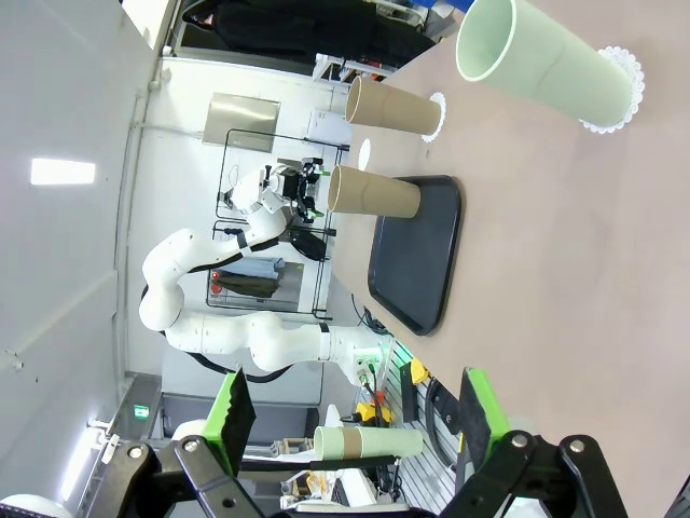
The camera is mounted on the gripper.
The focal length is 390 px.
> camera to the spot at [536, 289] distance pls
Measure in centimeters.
Maybe 40.0 centimeters.
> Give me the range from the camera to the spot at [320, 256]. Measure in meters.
Roughly 4.109 meters.
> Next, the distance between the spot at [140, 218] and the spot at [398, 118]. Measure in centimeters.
That's roughly 395.3 centimeters.
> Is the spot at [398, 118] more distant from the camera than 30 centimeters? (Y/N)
Y
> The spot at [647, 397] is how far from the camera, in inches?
I'd estimate 9.6 inches.
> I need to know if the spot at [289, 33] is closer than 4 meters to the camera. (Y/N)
Y
